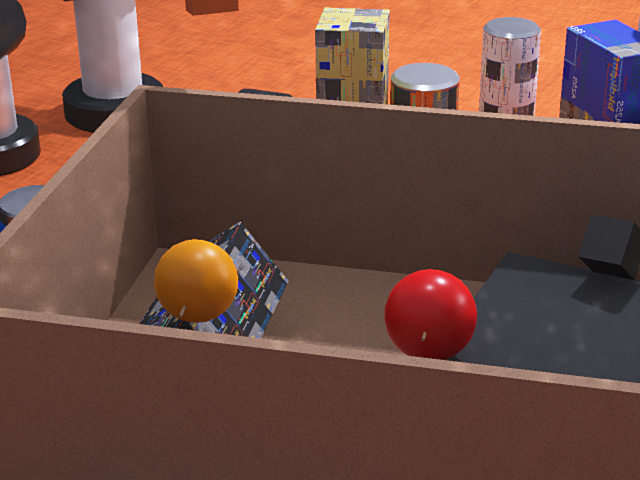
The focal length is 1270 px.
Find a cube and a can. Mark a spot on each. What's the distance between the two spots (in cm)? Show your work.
Cube: pixel (611, 247), depth ~ 103.3 cm
Can: pixel (509, 66), depth ~ 144.6 cm
Offset in the image plane ~ 20.5 cm
Depth offset = 144.6 - 103.3 = 41.3 cm
Distance = sqrt(offset in the image plane**2 + depth offset**2) = sqrt(20.5**2 + 41.3**2) = 46.1 cm
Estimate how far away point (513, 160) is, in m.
1.121
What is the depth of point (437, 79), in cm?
134.5
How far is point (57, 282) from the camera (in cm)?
101.6
